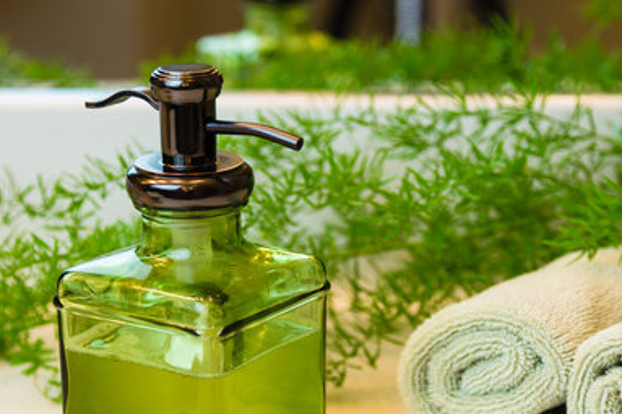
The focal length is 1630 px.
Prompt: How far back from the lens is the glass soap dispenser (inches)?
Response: 22.9in

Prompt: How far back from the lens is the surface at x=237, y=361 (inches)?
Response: 23.3in

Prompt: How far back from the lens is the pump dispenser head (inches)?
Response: 22.8in

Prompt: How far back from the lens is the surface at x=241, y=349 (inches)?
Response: 23.4in

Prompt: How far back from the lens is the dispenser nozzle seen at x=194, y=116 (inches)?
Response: 22.7in

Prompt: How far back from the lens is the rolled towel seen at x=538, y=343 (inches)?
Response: 24.7in

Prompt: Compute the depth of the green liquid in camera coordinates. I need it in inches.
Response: 23.1in

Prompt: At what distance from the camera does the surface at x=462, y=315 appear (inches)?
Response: 25.2in

